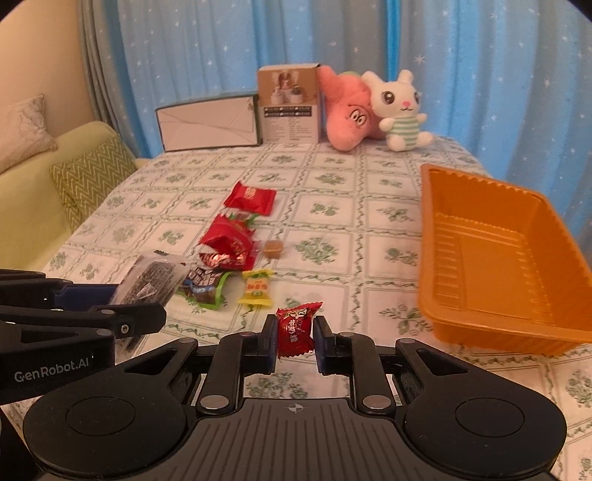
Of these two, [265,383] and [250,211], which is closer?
[265,383]

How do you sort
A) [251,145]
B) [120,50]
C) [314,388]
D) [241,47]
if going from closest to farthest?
[314,388]
[251,145]
[241,47]
[120,50]

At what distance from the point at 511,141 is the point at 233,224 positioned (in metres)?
0.84

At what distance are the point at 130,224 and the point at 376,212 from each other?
382mm

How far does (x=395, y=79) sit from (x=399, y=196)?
46.5cm

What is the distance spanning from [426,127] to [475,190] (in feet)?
1.52

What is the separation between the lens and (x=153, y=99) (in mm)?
1053

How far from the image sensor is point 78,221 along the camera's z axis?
0.99 m

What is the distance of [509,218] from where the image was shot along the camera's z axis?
314mm

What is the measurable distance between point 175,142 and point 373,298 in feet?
2.03

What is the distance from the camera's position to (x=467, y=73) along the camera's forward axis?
0.54m

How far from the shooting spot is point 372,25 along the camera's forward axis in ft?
1.70

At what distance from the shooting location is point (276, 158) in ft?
1.75

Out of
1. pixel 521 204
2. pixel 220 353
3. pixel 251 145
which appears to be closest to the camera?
pixel 220 353

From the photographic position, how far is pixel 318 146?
1.907 ft

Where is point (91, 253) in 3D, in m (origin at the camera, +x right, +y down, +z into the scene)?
(-0.312, -0.004, 0.347)

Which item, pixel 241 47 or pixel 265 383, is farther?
pixel 241 47

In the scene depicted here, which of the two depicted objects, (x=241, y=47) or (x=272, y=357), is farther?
(x=241, y=47)

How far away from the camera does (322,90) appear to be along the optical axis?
1.746ft

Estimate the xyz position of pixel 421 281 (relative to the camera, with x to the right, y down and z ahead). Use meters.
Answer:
(0.094, 0.019, 0.188)

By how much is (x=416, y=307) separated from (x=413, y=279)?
0.123ft

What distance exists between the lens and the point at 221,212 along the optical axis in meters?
0.40

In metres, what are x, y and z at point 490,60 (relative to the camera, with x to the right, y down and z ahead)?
(0.553, -0.549, 0.477)
